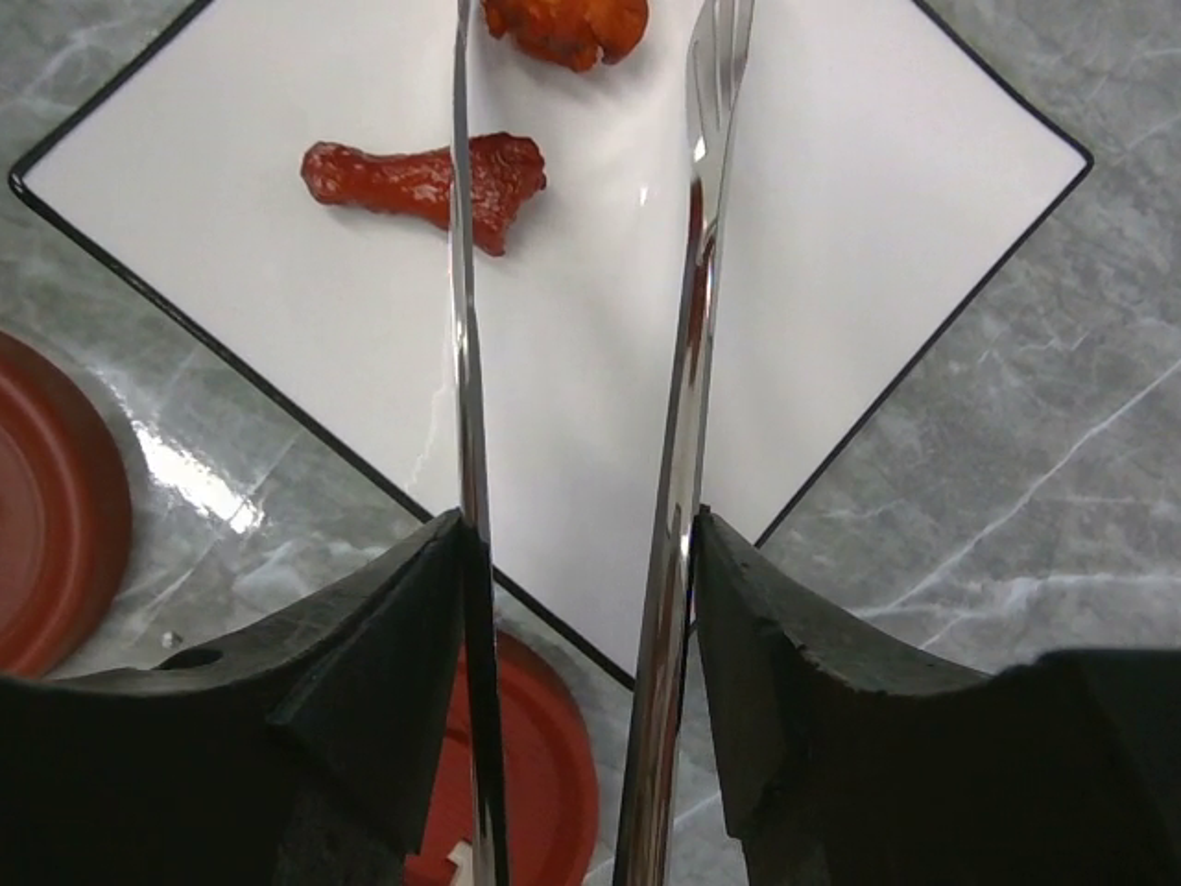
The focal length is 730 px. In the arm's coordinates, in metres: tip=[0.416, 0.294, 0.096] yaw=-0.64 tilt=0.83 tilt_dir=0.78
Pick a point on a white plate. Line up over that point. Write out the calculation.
White plate: at (892, 170)
Where the gripper would land: (553, 487)
Offset right in the picture ≈ 0.103 m
Offset up in the picture ≈ 0.095 m
Picture right, in the arm's axes = (cos(yaw), sin(yaw)) = (cos(-0.64), sin(-0.64)) = (0.802, -0.597)
Picture up, in the arm's axes = (-sin(yaw), cos(yaw)) = (0.597, 0.802)
Move = offset right * picture right + offset up * picture up = 0.103 * (0.802, -0.597) + 0.095 * (0.597, 0.802) = (0.139, 0.015) m
Goal = tip + move = (0.416, 0.294) + (0.139, 0.015) = (0.555, 0.309) m
Length of the move = sqrt(0.139^2 + 0.015^2) = 0.140 m
Lined up before moving (within 0.02 m)? 0.140 >= 0.02, so no
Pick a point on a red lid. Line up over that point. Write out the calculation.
Red lid: at (63, 478)
Where the gripper would land: (553, 487)
Offset right in the picture ≈ -0.130 m
Offset up in the picture ≈ 0.005 m
Picture right, in the arm's axes = (cos(yaw), sin(yaw)) = (cos(-0.64), sin(-0.64)) = (0.802, -0.597)
Picture up, in the arm's axes = (-sin(yaw), cos(yaw)) = (0.597, 0.802)
Move = offset right * picture right + offset up * picture up = -0.130 * (0.802, -0.597) + 0.005 * (0.597, 0.802) = (-0.101, 0.082) m
Goal = tip + move = (0.416, 0.294) + (-0.101, 0.082) = (0.315, 0.376) m
Length of the move = sqrt((-0.101)^2 + 0.082^2) = 0.130 m
Lined up before moving (within 0.02 m)? 0.130 >= 0.02, so no
